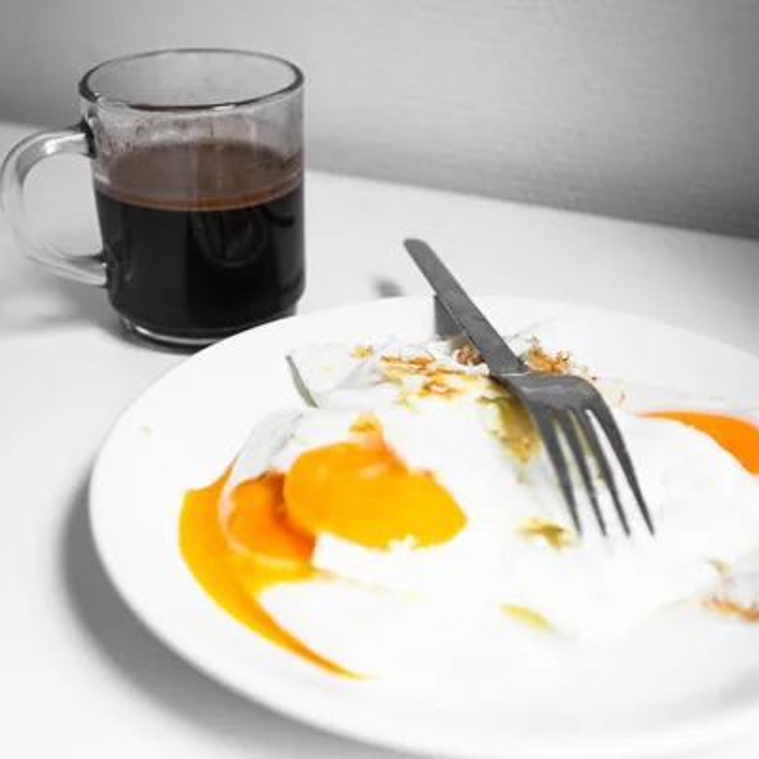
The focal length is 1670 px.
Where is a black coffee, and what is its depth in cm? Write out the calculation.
Pixel: (202, 236)
Endpoints: (103, 236), (302, 236)
Apparent span = 302 − 103 = 199 px
Physical span ≈ 6.4 cm
Depth = focal length × physical span ÷ apparent span = 1670 × 6.4 ÷ 199 = 53.7 cm
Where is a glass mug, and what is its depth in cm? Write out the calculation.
Pixel: (183, 190)
Endpoints: (175, 50), (194, 346)
Apparent span = √((194 − 175)² + (346 − 50)²) = 297 px
Physical span ≈ 9.5 cm
Depth = focal length × physical span ÷ apparent span = 1670 × 9.5 ÷ 297 = 53.4 cm
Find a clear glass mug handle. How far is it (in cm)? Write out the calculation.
Pixel: (19, 207)
Endpoints: (31, 135), (63, 276)
Apparent span = √((63 − 31)² + (276 − 135)²) = 145 px
Physical span ≈ 4.7 cm
Depth = focal length × physical span ÷ apparent span = 1670 × 4.7 ÷ 145 = 54.1 cm
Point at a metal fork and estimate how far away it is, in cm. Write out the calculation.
Pixel: (545, 403)
Endpoints: (408, 240), (651, 532)
Apparent span = √((651 − 408)² + (532 − 240)²) = 380 px
Physical span ≈ 10.5 cm
Depth = focal length × physical span ÷ apparent span = 1670 × 10.5 ÷ 380 = 46.1 cm
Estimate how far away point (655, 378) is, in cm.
51.5
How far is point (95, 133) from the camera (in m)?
0.529
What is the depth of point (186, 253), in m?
0.529
